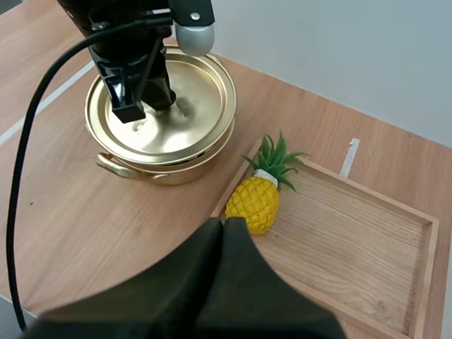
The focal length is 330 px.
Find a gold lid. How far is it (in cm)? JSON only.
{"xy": [174, 135], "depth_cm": 37.4}
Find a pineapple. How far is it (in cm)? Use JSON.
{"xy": [253, 202], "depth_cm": 36.0}
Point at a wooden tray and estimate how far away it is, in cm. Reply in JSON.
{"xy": [348, 245], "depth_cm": 40.0}
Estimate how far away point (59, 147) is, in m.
0.448
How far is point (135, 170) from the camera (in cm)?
36.2
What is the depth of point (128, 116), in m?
0.260
